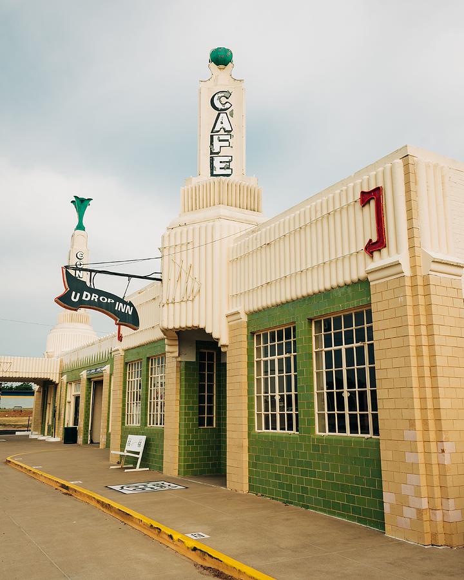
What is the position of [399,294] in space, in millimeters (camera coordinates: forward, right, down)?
(7641, 2394, 60)

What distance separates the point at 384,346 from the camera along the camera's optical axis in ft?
25.6

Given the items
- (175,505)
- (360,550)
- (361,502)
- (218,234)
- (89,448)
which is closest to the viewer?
(360,550)

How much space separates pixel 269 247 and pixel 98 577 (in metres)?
6.87

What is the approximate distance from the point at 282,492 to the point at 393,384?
368 cm

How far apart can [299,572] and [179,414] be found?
8.54 m

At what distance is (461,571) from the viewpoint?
19.1 ft

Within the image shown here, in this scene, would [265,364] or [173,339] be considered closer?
[265,364]

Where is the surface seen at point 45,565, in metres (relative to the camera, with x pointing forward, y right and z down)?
(6.50, -2.26, 3.34)

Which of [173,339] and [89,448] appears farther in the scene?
[89,448]

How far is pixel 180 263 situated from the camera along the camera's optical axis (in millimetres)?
12992

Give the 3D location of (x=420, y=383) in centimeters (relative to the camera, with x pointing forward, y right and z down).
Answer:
(732, 258, 127)

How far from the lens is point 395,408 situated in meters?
7.50

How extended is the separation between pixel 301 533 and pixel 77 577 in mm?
3196

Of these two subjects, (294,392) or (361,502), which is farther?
(294,392)

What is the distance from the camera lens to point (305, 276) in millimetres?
9875

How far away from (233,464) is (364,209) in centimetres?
613

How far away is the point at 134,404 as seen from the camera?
17625 mm

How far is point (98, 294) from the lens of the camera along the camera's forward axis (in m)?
14.0

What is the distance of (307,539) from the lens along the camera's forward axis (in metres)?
7.30

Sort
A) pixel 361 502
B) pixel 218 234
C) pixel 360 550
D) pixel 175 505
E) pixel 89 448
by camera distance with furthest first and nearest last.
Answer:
pixel 89 448 > pixel 218 234 > pixel 175 505 > pixel 361 502 > pixel 360 550

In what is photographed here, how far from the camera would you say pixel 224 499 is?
10.4m

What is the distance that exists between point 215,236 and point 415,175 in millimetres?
5596
